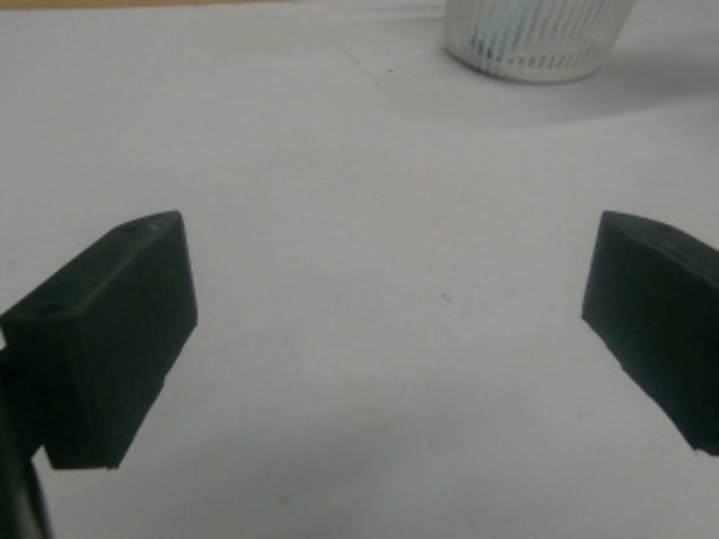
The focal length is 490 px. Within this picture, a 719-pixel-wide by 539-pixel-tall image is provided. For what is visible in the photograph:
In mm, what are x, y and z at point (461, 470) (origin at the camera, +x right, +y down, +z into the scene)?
(31, 60, 145)

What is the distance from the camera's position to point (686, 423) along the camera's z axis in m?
0.08

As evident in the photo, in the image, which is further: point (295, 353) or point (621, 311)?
point (295, 353)

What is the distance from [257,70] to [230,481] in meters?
0.26

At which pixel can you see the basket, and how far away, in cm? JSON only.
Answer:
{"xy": [535, 39], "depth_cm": 31.2}

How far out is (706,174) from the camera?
0.28 m

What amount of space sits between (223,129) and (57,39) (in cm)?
14.9

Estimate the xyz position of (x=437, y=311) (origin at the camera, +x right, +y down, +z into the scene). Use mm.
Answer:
(30, 16, 187)

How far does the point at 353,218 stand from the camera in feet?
0.72

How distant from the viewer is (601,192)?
256 mm

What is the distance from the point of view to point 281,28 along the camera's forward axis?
0.36 m

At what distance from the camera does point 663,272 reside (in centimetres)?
8.0

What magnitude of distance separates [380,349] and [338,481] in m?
0.05

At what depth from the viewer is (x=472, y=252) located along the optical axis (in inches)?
8.37

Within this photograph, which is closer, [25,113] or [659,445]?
[659,445]

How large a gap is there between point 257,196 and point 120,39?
18.8cm

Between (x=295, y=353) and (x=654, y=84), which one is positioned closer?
(x=295, y=353)

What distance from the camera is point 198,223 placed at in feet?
0.68
